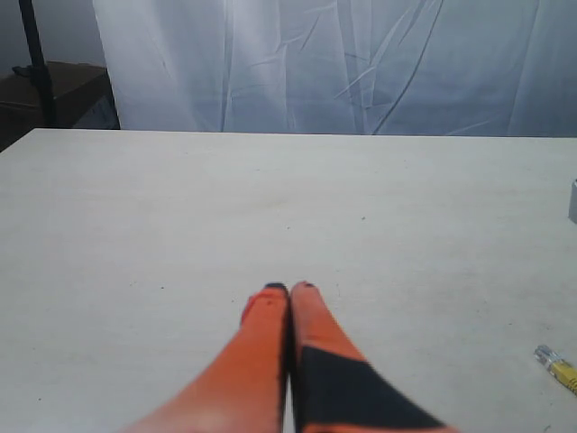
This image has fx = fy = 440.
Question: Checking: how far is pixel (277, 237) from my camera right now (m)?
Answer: 0.464 m

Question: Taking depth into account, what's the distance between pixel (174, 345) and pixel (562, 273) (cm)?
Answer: 35.5 cm

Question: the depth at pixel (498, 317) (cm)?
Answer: 37.2 cm

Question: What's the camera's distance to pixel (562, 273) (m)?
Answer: 0.420 m

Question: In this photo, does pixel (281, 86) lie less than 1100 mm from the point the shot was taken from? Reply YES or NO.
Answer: YES

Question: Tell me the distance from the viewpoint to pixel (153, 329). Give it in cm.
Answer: 35.7 cm

